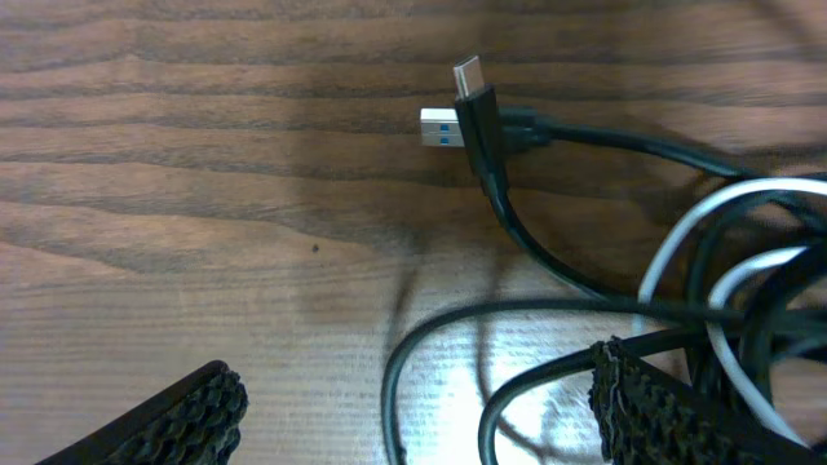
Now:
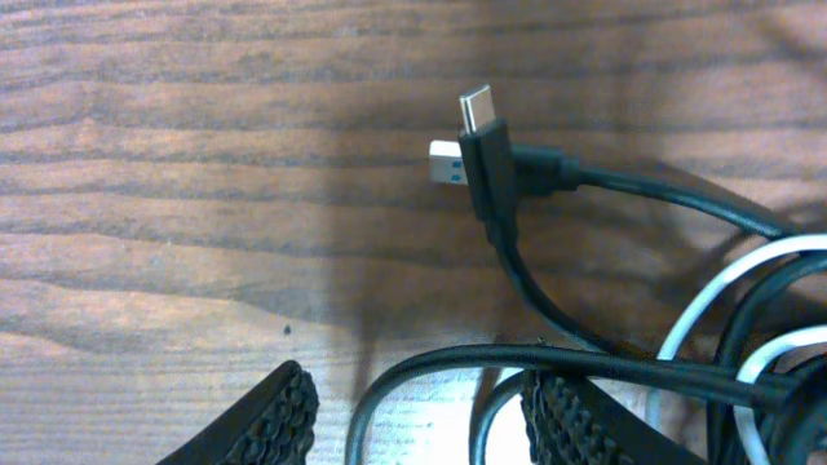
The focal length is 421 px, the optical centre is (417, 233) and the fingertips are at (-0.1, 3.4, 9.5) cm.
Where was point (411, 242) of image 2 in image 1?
[429, 165]
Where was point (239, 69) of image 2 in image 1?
[271, 6]
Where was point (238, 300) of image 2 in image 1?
[271, 221]
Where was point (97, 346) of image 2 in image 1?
[142, 266]
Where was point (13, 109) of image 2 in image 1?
[60, 46]
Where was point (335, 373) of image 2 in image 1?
[361, 287]
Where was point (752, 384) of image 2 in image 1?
[720, 310]
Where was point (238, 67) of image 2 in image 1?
[270, 5]
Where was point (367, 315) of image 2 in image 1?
[389, 233]
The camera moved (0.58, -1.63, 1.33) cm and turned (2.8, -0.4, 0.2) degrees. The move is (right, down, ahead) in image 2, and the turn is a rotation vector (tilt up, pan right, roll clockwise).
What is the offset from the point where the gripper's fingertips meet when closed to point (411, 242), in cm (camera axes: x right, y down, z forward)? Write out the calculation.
Match in image 1: (429, 165)
Lens distortion: small
Corrected for the turn = (429, 165) rotated by (-2.8, 0.4, -0.2) degrees = (432, 186)
Shift in y = 186 − 242 = -56 px
Pixels from centre = 186 − 233 = -47 px
Depth = (focal length × move down − pixels from centre × move ahead) / shift = (421 × (-1.63) − (-47) × 1.33) / (-56) = (-686.23 − (-62.51)) / (-56) = -623.72 / (-56) = 11.1 cm
Right of the camera = (x − centre x) × depth / focal length = (411 − 417) × 11.1 / 421 = -0.2 cm
Down from the camera = (y − centre y) × depth / focal length = (242 − 233) × 11.1 / 421 = 0.2 cm
From the fingertips = (right, down, depth) − fingertips = (-0.2, 0.2, 11.1) − (-0.1, 3.4, 9.5) = (-0.1, -3.2, 1.6) cm
Between the fingers? no
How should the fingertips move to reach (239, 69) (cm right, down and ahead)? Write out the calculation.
Match in image 1: (271, 6)
Lens distortion: small
Corrected for the turn = (271, 6) rotated by (-2.8, 0.4, -0.2) degrees = (277, 33)
Shift in x = 277 − 239 = 38 px
Pixels from centre = 277 − 417 = -140 px
Depth = (focal length × move right − pixels from centre × move ahead) / shift = (421 × 0.58 − (-140) × 1.33) / 38 = (244.18 − (-186.2)) / 38 = 430.38 / 38 = 11.3 cm
Right of the camera = (x − centre x) × depth / focal length = (239 − 417) × 11.3 / 421 = -4.8 cm
Down from the camera = (y − centre y) × depth / focal length = (69 − 233) × 11.3 / 421 = -4.4 cm
From the fingertips = (right, down, depth) − fingertips = (-4.8, -4.4, 11.3) − (-0.1, 3.4, 9.5) = (-4.7, -7.8, 1.8) cm
Between the fingers? no
